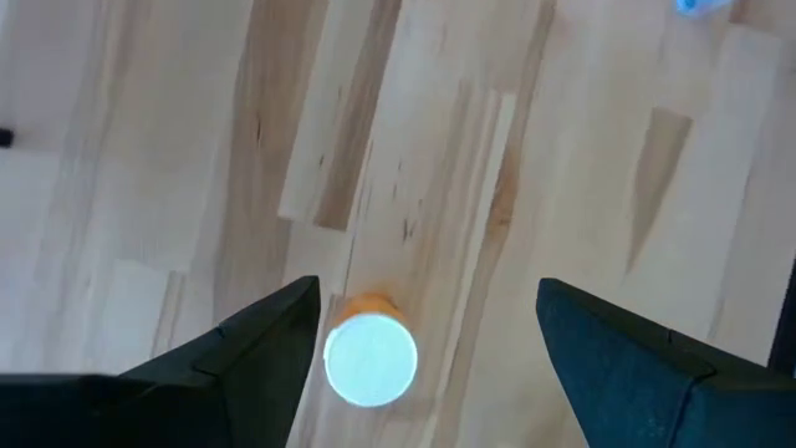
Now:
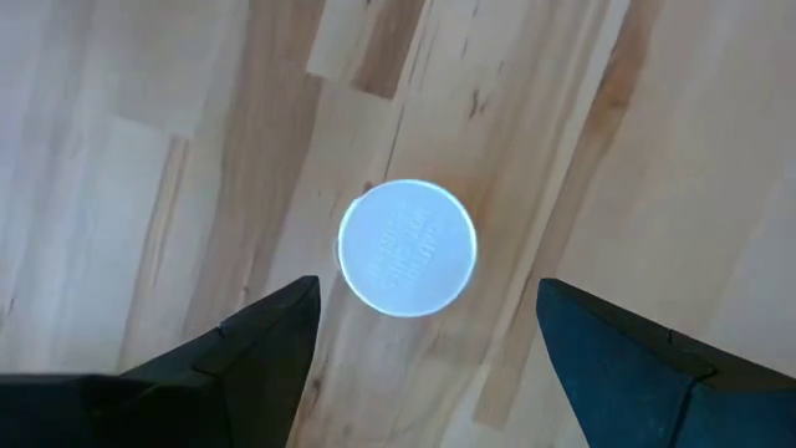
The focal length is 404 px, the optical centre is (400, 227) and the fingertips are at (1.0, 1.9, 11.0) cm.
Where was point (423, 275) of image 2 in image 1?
[382, 379]
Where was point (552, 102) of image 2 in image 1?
[459, 224]
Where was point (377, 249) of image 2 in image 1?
[351, 365]
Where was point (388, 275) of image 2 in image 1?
[359, 379]
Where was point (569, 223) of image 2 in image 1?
[480, 308]
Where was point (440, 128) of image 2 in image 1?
[382, 250]
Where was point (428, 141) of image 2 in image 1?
[374, 260]
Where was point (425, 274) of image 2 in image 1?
[384, 378]
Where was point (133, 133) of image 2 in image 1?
[136, 271]
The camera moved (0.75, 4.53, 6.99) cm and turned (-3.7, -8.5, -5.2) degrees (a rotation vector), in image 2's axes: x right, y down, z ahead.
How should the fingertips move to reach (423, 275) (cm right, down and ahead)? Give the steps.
Same point in image 1: (382, 379)
Lens distortion: small
With the camera's turn undone = (382, 379) rotated by (3.7, 8.5, 5.2) degrees = (429, 351)
Parallax in y = 351 − 275 = 76 px
Pixels from centre = 351 − 227 = 124 px
Depth = (focal length × move down − pixels from centre × move ahead) / parallax = (404 × 4.53 − 124 × 6.99) / 76 = (1830.12 − 866.76) / 76 = 963.36 / 76 = 12.7 cm
Right of the camera = (x − centre x) × depth / focal length = (423 − 400) × 12.7 / 404 = 0.7 cm
Down from the camera = (y − centre y) × depth / focal length = (275 − 227) × 12.7 / 404 = 1.5 cm
Offset = (right, down, depth) − fingertips = (0.7, 1.5, 12.7) − (1.0, 1.9, 11.0) = (-0.3, -0.4, 1.7) cm
Between the fingers? no
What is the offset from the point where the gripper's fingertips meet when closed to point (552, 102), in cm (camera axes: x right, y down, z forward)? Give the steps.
Same point in image 1: (459, 224)
Lens distortion: small
With the camera's turn undone = (459, 224) rotated by (3.7, 8.5, 5.2) degrees = (523, 206)
Parallax in y = 206 − 102 = 104 px
Pixels from centre = 206 − 227 = -21 px
Depth = (focal length × move down − pixels from centre × move ahead) / parallax = (404 × 4.53 − (-21) × 6.99) / 104 = (1830.12 − (-146.79)) / 104 = 1976.91 / 104 = 19.0 cm
Right of the camera = (x − centre x) × depth / focal length = (552 − 400) × 19.0 / 404 = 7.1 cm
Down from the camera = (y − centre y) × depth / focal length = (102 − 227) × 19.0 / 404 = -5.9 cm
Offset = (right, down, depth) − fingertips = (7.1, -5.9, 19.0) − (1.0, 1.9, 11.0) = (6.1, -7.8, 8.0) cm
Between the fingers? no
